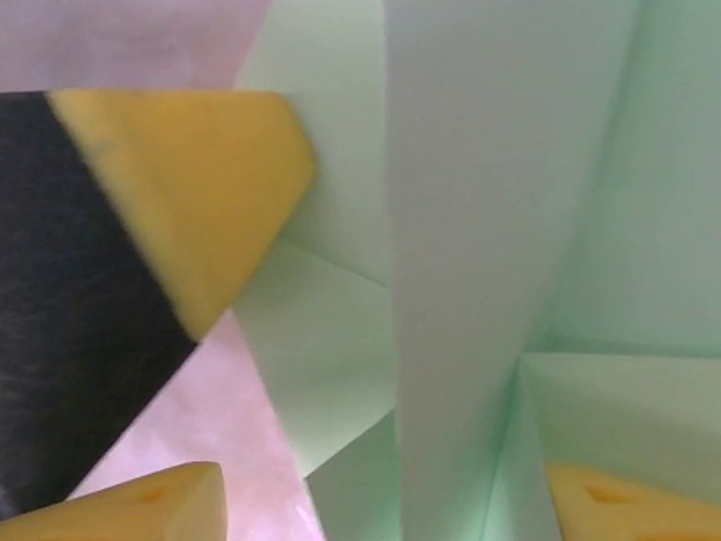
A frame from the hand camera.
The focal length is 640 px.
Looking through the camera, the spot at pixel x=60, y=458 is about 3 inches away.
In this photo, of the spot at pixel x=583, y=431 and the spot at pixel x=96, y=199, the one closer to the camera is the spot at pixel x=96, y=199.
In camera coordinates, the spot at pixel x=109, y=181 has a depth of 3 inches.
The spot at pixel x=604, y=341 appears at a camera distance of 4 inches.
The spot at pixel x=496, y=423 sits 4 inches from the camera.
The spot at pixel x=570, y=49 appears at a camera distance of 4 inches.
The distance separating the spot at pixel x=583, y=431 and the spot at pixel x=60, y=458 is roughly 3 inches.
